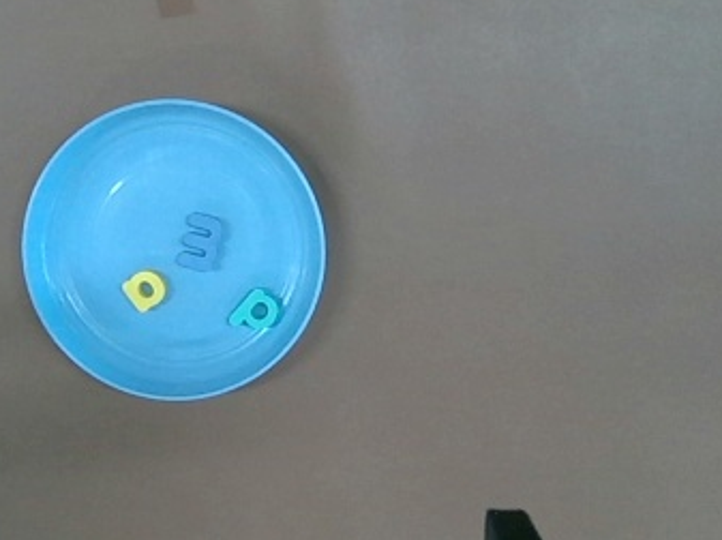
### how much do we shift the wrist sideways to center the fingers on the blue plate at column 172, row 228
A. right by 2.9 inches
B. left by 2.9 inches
B.

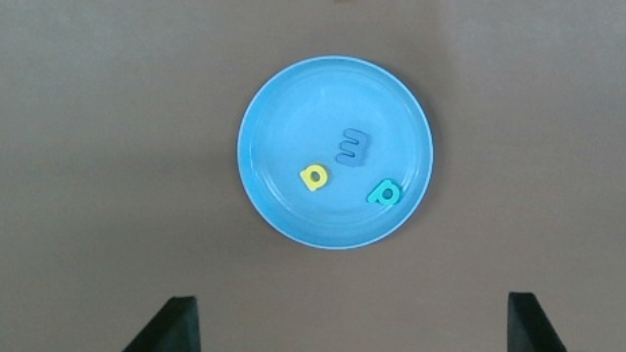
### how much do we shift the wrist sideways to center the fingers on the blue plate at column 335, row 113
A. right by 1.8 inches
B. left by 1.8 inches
B.

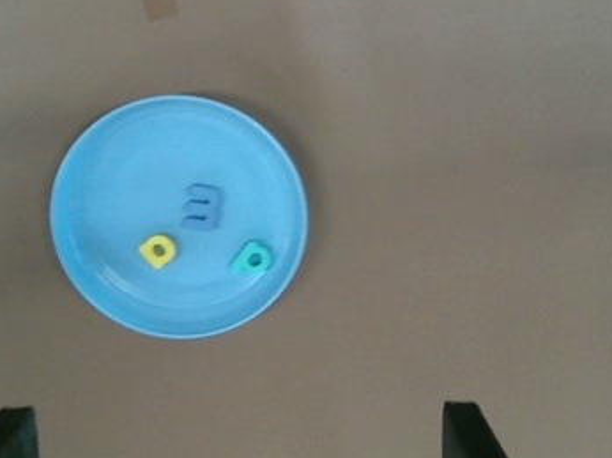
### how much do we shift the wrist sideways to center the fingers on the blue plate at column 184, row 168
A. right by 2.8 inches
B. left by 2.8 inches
B.

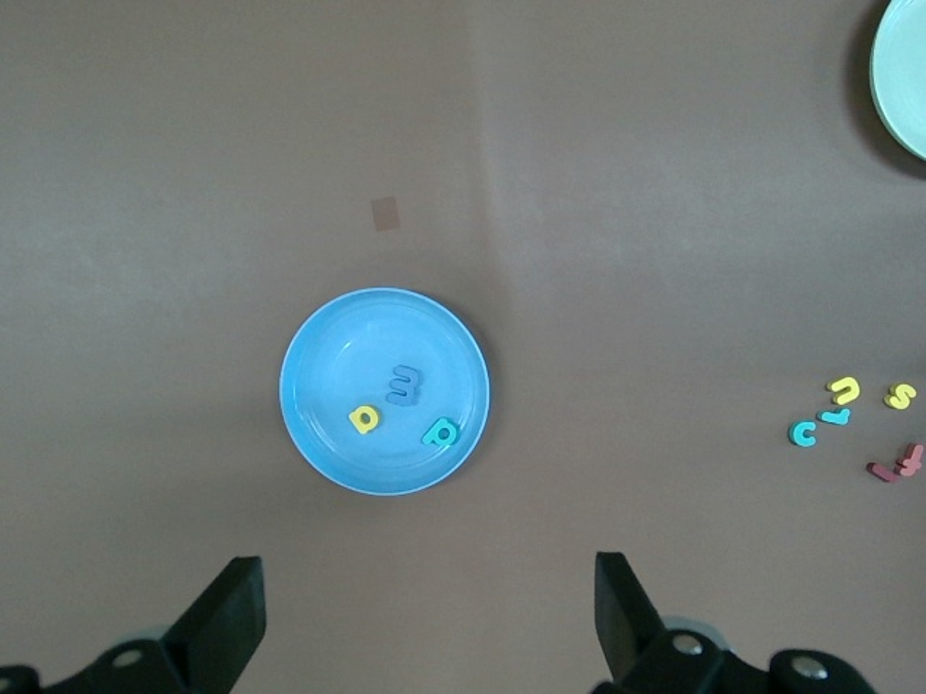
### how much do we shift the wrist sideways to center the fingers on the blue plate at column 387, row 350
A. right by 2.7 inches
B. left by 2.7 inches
B.

